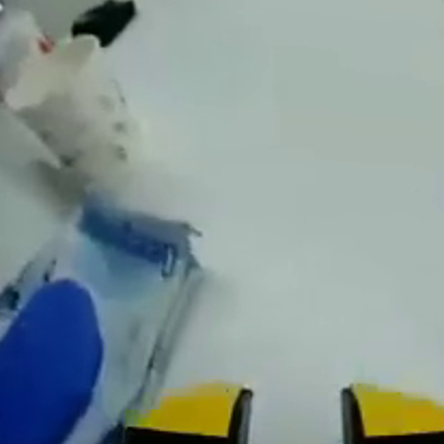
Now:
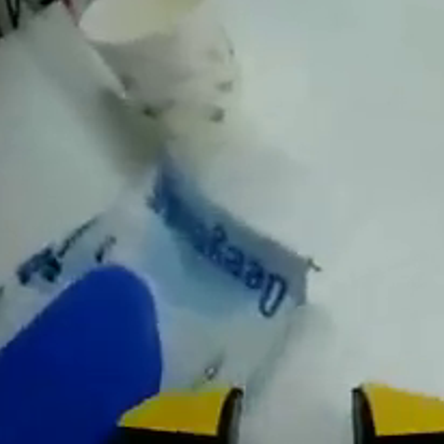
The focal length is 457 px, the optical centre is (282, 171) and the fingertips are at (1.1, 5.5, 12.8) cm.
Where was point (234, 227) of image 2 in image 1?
[137, 220]
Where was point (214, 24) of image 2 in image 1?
[104, 78]
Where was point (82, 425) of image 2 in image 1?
[51, 409]
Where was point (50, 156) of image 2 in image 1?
out of view
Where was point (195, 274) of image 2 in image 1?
[117, 270]
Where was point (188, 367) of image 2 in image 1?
[120, 338]
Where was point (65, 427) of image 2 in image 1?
[38, 414]
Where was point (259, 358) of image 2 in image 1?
[164, 314]
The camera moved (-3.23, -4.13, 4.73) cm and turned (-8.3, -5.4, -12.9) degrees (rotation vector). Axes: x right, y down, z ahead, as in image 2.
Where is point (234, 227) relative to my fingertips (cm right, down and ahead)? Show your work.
Same point in image 1: (137, 220)
Lens distortion: small
Without the rotation = (137, 220) rotated by (8.3, 5.4, 12.9) degrees = (183, 126)
Disparity in y = 126 - 227 = -101 px
Pixels from centre = 126 - 171 = -45 px
Depth = (focal length × move down - pixels from centre × move ahead) / disparity = (457 × (-4.13) - (-45) × 4.73) / (-101) = (-1887.41 - (-212.85)) / (-101) = -1674.56 / (-101) = 16.6 cm
Right of the camera = (x - centre x) × depth / focal length = (234 - 282) × 16.6 / 457 = -1.7 cm
Down from the camera = (y - centre y) × depth / focal length = (227 - 171) × 16.6 / 457 = 2.0 cm
From the fingertips = (right, down, depth) - fingertips = (-1.7, 2.0, 16.6) - (1.1, 5.5, 12.8) = (-2.8, -3.5, 3.8) cm
Would the fingertips close on that exact spot? no
